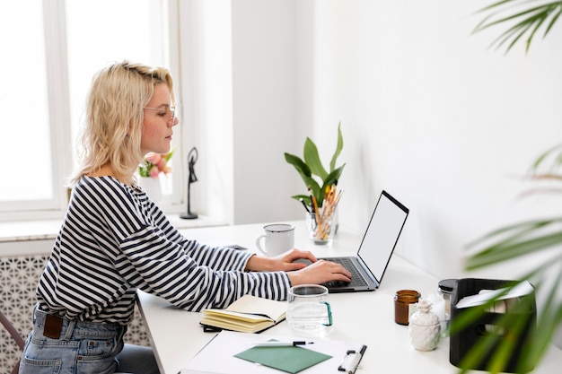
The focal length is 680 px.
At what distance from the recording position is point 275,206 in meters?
2.85

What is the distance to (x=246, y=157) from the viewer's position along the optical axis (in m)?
2.78

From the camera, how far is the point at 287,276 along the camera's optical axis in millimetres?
1562

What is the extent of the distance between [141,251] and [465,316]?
1047 millimetres

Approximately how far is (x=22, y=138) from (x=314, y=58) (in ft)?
4.39

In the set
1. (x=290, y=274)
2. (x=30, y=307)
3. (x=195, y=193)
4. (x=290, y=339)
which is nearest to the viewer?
(x=290, y=339)

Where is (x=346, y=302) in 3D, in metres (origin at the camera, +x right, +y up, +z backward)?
(0.15, -0.26, -1.54)

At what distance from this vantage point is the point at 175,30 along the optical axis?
3.06 m

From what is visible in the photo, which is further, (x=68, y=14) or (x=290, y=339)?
(x=68, y=14)

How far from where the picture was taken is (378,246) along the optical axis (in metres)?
1.73

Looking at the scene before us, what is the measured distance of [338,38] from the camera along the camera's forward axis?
7.64 feet

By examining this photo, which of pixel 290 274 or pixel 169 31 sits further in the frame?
pixel 169 31

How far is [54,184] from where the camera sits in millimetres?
2980

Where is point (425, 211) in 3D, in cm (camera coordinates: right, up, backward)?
(39, -6, -181)

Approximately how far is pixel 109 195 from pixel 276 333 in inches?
18.5

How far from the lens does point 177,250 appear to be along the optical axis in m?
1.50

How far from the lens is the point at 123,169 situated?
159 centimetres

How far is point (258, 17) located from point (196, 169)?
2.61 ft

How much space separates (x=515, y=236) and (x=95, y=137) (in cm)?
125

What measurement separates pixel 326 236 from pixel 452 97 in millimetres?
652

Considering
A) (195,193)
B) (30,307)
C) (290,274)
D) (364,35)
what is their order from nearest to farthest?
(290,274) < (364,35) < (30,307) < (195,193)

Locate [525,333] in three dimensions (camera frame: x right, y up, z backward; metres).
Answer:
(0.40, -0.24, -1.10)

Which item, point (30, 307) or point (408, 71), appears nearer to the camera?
point (408, 71)
